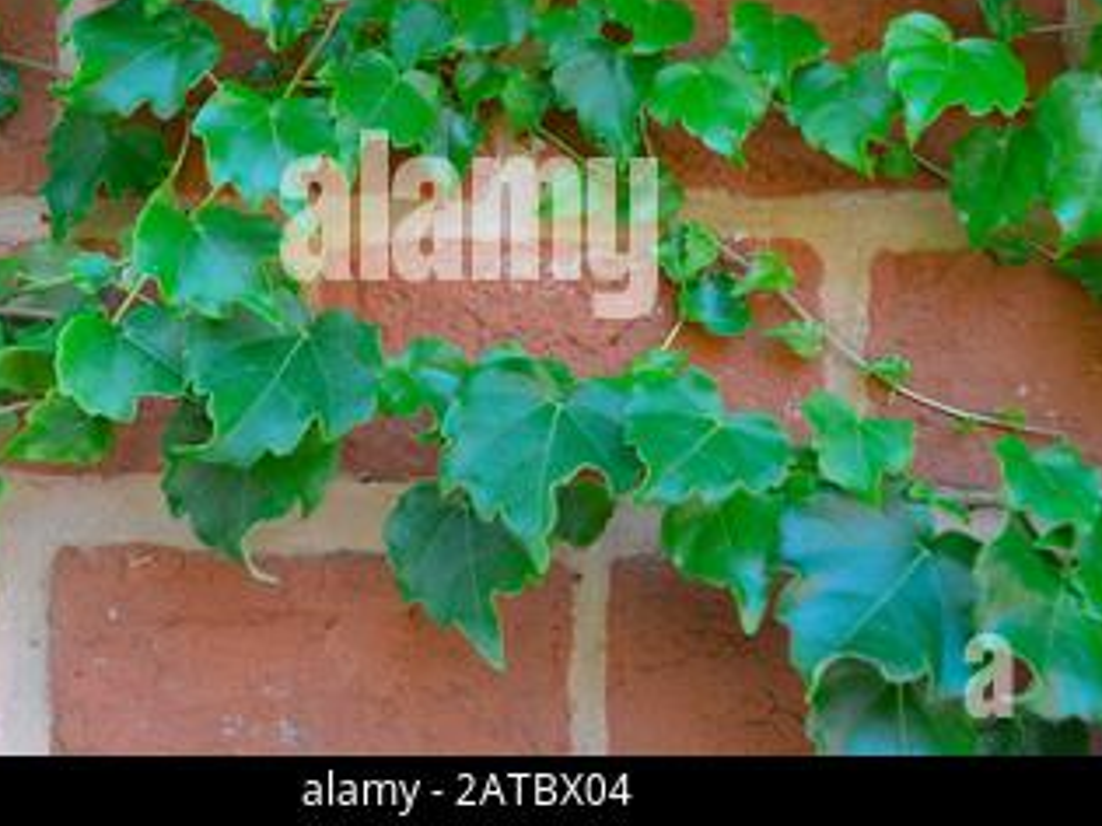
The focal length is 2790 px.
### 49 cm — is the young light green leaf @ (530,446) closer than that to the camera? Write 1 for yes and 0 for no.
0

